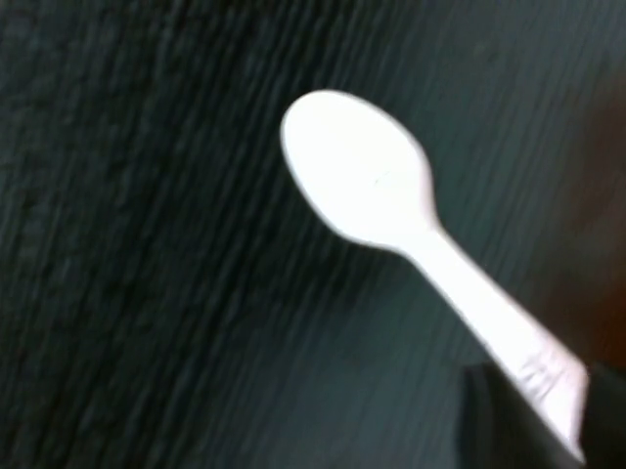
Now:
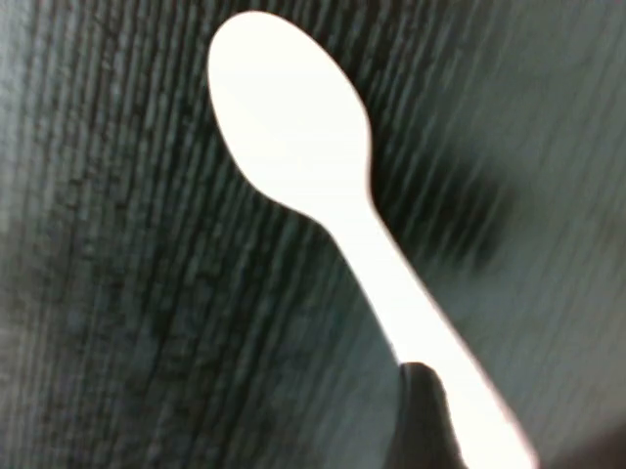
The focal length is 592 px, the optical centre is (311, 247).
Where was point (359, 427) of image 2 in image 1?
out of view
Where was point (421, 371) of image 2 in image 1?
on the gripper
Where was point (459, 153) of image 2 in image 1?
[340, 307]
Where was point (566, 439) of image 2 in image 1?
out of view
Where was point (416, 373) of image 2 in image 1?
on the gripper
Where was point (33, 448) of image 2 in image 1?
out of view
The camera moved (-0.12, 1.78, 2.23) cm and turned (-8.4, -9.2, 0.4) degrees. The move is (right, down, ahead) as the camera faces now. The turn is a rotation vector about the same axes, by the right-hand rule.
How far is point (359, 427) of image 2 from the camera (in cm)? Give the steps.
Match in image 1: out of view, so can't triangulate
Estimated depth ≈ 19.6 cm
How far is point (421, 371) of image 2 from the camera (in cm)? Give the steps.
Match in image 1: it moves with the camera, so can't triangulate
Estimated depth ≈ 10.9 cm
